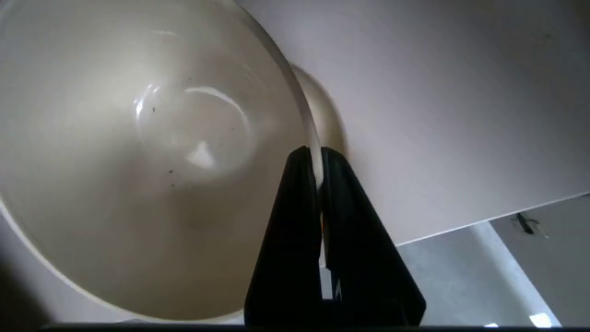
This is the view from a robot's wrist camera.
Can you estimate how far the cream bowl at pixel [138, 138] is from the spot at pixel [135, 124]?

Approximately 0.009 m

Q: distance between the spot at pixel [88, 203] and the spot at pixel [199, 205]?

Approximately 0.059 m

Does the camera see the cream bowl at pixel [138, 138] from a shorter distance than the spot at pixel [79, 94]? (Y/N)

N

Tell me the distance between the camera and the spot at pixel [199, 205].

Approximately 0.187 m

